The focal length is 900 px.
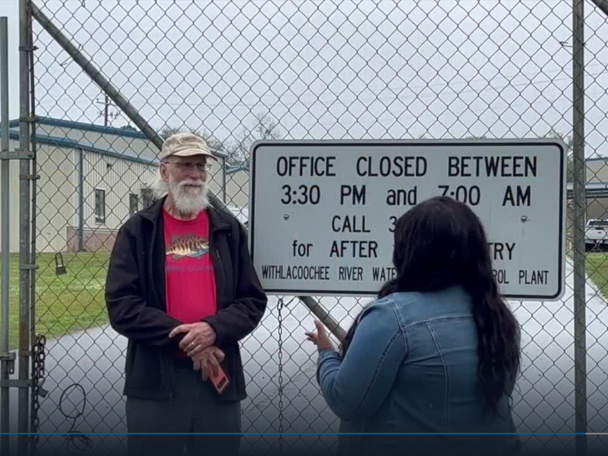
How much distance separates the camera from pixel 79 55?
417 centimetres

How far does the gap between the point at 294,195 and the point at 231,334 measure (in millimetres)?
732

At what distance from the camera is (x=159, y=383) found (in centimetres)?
367

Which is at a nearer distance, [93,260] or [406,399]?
[406,399]

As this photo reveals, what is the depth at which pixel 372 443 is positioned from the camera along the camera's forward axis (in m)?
2.77

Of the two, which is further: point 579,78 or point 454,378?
point 579,78

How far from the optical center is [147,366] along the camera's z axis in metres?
3.66

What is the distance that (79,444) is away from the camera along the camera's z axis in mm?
4653

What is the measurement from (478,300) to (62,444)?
2.64 m

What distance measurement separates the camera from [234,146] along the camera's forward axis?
4262mm

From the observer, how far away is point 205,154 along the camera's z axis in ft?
12.5

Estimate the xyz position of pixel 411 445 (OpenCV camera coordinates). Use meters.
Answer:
(0.33, 0.66, 2.74)

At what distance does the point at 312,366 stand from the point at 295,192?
14.7 feet

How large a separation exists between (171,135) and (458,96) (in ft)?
4.45

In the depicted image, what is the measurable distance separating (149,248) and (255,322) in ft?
1.75

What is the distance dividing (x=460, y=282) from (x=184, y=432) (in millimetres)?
1537

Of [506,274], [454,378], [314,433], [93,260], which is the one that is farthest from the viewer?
[93,260]

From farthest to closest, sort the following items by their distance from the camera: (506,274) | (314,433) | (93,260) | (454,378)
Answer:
(93,260), (314,433), (506,274), (454,378)

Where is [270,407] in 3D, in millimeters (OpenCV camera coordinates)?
(-263, 1412, 7031)

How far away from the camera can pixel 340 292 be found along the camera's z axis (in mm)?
3973

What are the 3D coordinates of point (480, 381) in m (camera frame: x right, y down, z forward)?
(0.53, 0.46, 2.72)

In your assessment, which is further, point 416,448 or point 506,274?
point 506,274

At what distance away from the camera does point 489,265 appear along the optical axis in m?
2.77
